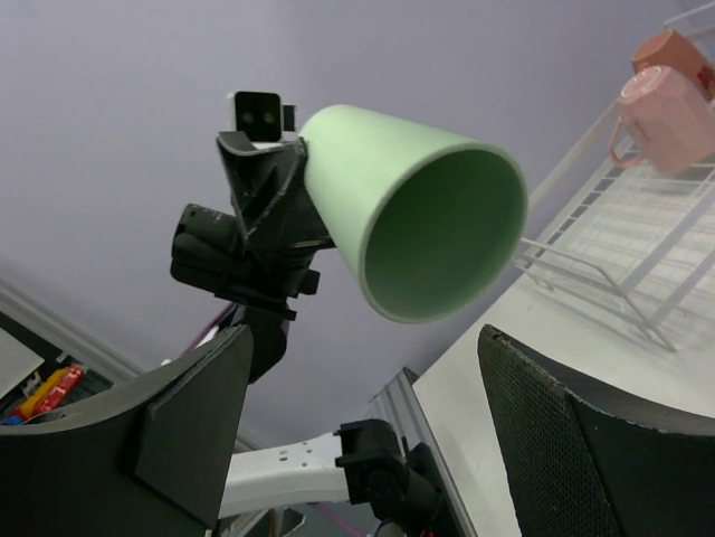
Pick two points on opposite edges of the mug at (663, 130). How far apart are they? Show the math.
Real size ≈ 12.2 cm
Edge pixels: (659, 169), (671, 68)
Size in pixels = sqrt((671 - 659)^2 + (169 - 68)^2) = 102 px
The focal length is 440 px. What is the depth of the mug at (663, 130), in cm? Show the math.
Distance from the camera = focal length * real size / size in pixels = 440 * 12.2 / 102 = 52.6 cm
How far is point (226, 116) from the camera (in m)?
0.634
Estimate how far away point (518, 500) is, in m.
0.109
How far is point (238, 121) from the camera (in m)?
0.361
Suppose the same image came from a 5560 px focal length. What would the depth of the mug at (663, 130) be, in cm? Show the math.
Distance from the camera = focal length * real size / size in pixels = 5560 * 12.2 / 102 = 665.0 cm
